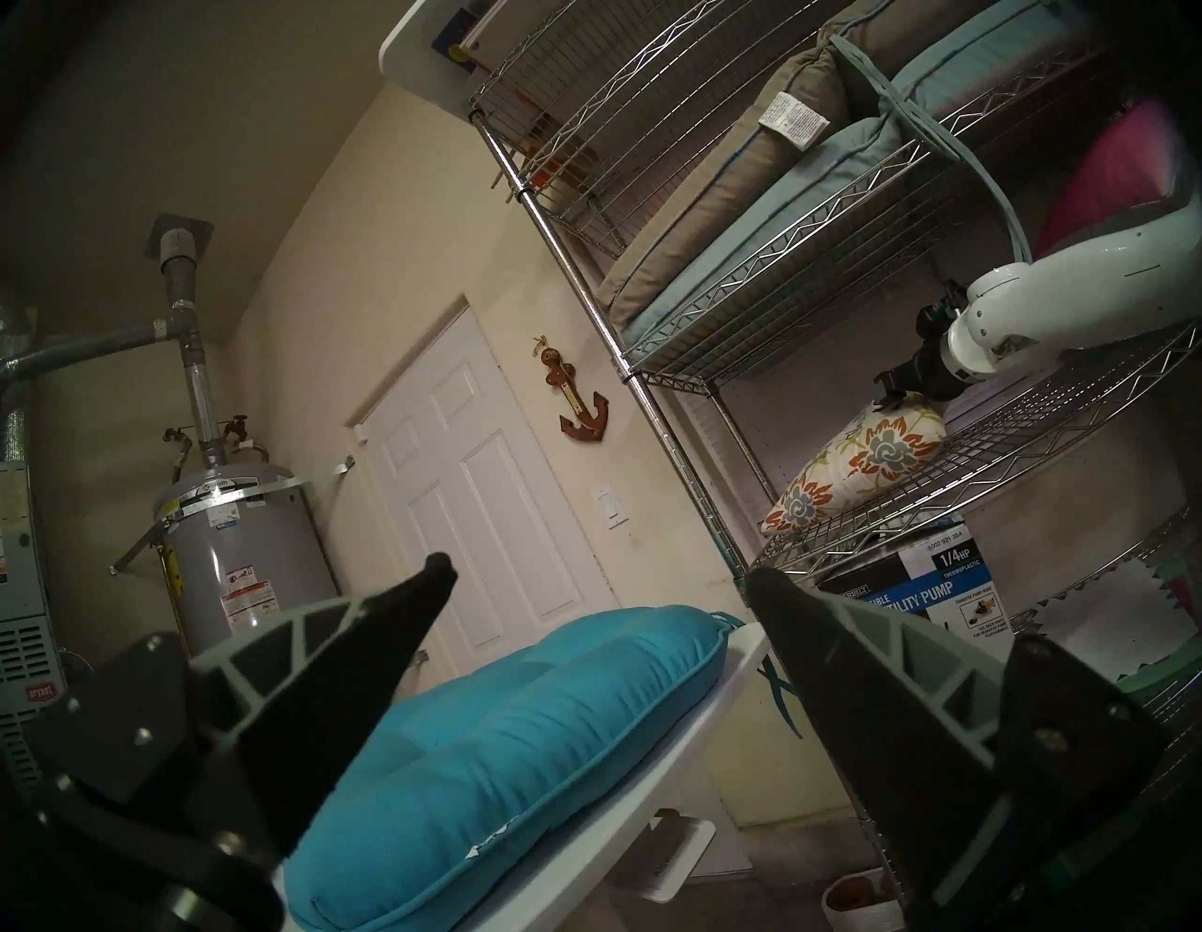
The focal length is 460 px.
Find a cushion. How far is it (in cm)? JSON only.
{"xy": [882, 448], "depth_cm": 59.7}
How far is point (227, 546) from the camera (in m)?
1.572
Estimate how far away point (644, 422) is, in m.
1.210
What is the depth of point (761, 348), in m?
0.985
